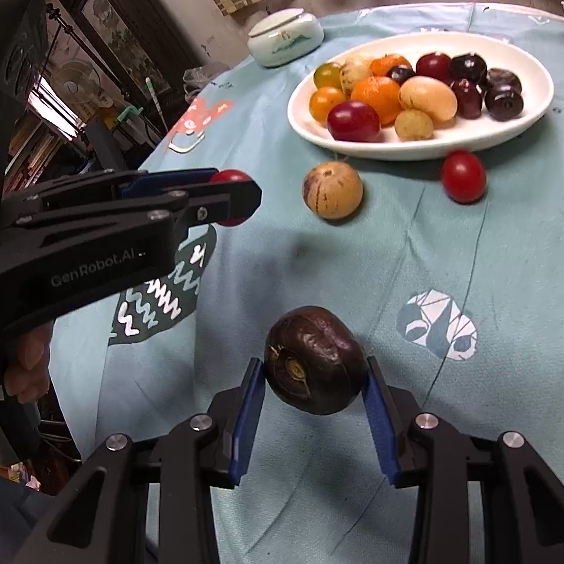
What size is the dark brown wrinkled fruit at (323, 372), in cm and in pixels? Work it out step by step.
Physical span ≈ 4.3 cm
Edge pixels: (274, 323), (352, 401)
Span in the image = sqrt((352 - 274)^2 + (401 - 323)^2) = 110 px
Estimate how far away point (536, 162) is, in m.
0.155
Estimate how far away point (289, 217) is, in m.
0.222
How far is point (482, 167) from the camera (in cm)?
15.2
